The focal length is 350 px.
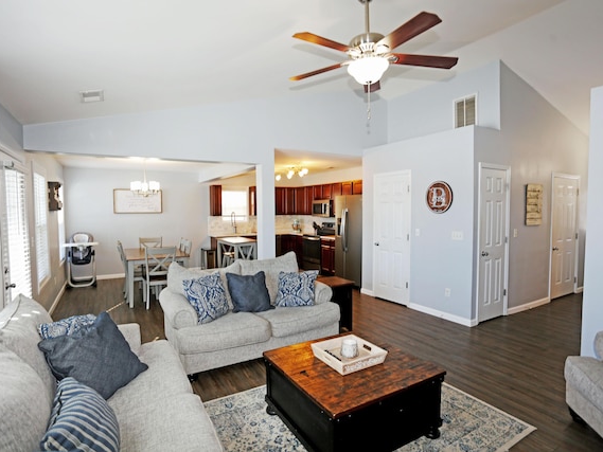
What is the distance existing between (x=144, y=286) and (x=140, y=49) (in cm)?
385

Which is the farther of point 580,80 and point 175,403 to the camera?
point 580,80

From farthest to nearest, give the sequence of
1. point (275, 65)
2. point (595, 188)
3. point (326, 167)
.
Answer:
point (326, 167) → point (275, 65) → point (595, 188)

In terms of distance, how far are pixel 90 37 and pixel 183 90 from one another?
1.60 metres

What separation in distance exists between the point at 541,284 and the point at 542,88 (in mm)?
2856

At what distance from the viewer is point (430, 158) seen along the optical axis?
4.82 metres

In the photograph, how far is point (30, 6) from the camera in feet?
5.76

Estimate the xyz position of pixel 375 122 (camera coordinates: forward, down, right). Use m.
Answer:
(5.97, -1.78, 1.27)

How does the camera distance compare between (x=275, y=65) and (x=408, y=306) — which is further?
(x=408, y=306)

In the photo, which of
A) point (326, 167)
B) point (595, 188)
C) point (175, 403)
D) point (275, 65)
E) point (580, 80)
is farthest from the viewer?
point (326, 167)

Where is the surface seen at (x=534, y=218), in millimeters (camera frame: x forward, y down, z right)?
(5051, -107, 3365)

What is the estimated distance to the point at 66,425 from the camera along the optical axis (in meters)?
1.25

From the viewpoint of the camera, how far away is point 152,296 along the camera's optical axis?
5.83m

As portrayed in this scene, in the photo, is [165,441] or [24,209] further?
[24,209]

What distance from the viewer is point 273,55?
11.3 feet

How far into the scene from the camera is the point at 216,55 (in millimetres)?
3051

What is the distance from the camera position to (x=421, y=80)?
5321mm

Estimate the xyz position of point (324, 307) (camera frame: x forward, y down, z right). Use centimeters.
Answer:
(370, 87, 25)

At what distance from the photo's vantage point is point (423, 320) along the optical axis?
15.2 ft

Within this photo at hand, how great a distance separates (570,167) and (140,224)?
8.36 meters

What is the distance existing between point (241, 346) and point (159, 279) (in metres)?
2.99

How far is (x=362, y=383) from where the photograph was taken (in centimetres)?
209

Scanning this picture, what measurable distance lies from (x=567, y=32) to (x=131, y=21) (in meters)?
4.41
